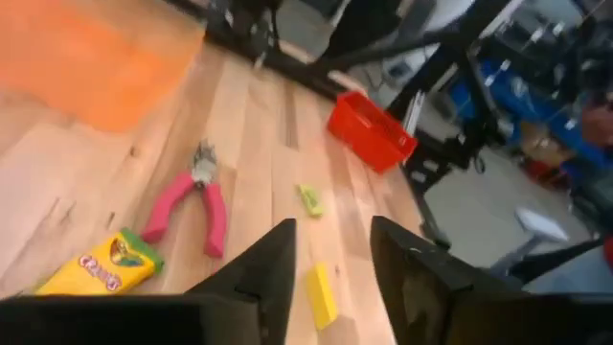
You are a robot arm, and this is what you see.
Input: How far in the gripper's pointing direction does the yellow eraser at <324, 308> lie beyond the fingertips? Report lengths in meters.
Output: 0.117 meters
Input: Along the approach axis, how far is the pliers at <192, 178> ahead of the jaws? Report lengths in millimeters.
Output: 178 millimeters
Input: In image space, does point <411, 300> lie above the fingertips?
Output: no
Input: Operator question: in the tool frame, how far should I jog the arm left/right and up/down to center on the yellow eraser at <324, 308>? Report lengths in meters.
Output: 0.003 meters right; 0.144 meters down
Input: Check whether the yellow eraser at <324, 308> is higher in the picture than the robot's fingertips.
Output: no
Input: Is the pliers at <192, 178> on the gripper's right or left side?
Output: left
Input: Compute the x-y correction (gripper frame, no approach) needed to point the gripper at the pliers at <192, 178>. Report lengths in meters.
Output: 0.121 meters left; 0.048 meters down
